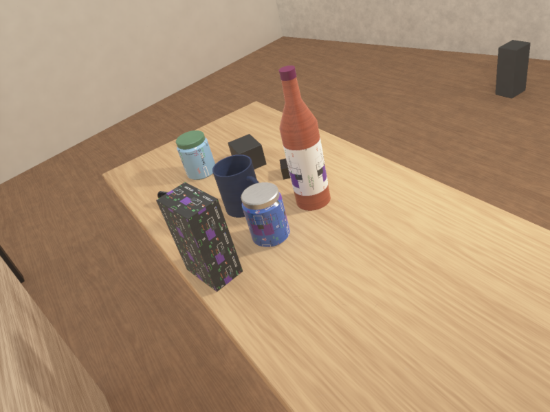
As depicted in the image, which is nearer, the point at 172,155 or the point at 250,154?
the point at 250,154

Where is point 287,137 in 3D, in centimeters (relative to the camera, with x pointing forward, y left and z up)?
(90.8, -2.3, 13.2)

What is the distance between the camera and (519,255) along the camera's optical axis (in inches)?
30.84

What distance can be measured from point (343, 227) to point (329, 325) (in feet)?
0.79

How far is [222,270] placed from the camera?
0.85 metres

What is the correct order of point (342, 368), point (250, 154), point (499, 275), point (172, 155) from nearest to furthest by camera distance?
point (342, 368), point (499, 275), point (250, 154), point (172, 155)

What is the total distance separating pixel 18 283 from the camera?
1.32m

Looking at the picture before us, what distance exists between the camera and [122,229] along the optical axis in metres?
2.53

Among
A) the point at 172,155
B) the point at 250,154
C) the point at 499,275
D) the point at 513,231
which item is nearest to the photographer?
the point at 499,275

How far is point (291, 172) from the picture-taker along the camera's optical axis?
962mm

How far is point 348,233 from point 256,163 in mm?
363

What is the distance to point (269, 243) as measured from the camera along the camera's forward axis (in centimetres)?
92.1

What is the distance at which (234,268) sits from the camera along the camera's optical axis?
874 millimetres

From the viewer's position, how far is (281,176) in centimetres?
113.4

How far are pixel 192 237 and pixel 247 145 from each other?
43.4 cm

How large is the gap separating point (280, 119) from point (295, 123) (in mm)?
508

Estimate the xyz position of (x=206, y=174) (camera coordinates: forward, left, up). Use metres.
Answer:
(1.194, 0.174, 0.081)

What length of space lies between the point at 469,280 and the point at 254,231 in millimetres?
394

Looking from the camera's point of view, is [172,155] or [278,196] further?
[172,155]

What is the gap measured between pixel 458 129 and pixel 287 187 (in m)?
1.87

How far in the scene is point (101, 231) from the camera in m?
2.56

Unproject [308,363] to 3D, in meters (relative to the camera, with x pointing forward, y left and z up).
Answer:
(0.702, -0.050, -0.236)
